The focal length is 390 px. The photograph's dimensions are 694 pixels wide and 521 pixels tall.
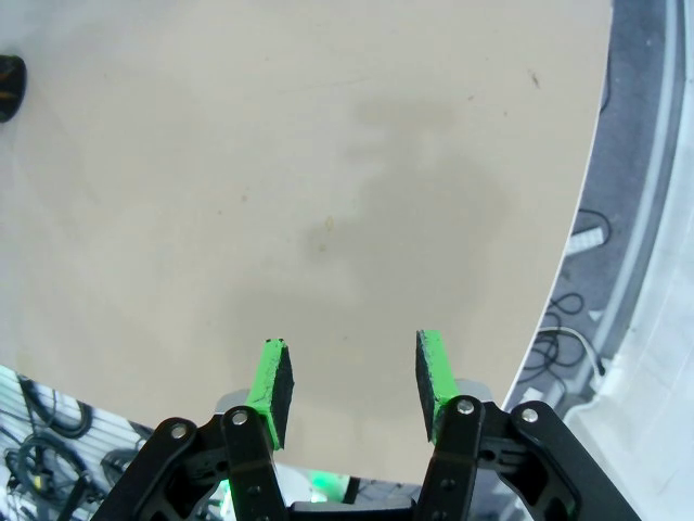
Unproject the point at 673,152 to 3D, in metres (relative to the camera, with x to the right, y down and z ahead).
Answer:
(1.323, -0.472, 1.146)

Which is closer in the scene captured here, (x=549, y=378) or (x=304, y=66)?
(x=304, y=66)

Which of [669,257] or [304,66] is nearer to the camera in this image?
[304,66]

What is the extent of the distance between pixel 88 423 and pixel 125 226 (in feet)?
1.595

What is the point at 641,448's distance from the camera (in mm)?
1027

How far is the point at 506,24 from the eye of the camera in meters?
0.283

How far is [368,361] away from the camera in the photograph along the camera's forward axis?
0.378m

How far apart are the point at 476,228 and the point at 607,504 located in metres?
0.293

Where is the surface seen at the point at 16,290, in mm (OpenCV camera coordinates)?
(-410, 26, 363)

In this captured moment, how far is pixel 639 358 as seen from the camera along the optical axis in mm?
1215

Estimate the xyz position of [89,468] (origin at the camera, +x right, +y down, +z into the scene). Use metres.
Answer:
(-0.532, 0.410, 0.611)

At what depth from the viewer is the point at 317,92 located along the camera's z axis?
30.7cm

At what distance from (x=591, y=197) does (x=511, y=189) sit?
117.7cm

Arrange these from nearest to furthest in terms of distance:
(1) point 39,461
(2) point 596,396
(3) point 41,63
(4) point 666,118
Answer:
(3) point 41,63 → (1) point 39,461 → (4) point 666,118 → (2) point 596,396

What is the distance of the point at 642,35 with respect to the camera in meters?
1.024

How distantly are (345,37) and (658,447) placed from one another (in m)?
1.487

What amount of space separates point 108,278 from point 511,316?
1.347 feet

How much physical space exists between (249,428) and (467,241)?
0.288m

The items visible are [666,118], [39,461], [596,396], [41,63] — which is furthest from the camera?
[596,396]

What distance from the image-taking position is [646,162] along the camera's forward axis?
1.173 m

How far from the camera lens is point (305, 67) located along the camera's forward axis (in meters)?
0.300

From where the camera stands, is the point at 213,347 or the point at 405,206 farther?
the point at 213,347

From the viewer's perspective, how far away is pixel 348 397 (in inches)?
15.40
